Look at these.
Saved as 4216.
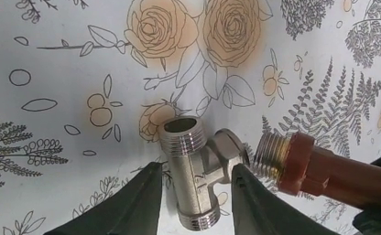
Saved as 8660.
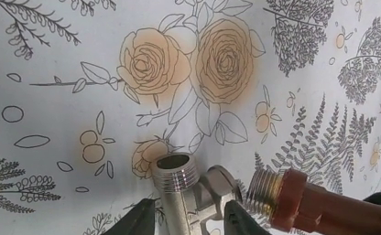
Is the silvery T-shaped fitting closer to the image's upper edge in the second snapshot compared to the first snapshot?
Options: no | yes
no
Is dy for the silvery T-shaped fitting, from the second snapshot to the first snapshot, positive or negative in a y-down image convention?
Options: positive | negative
negative
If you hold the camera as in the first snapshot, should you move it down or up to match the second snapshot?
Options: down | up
up
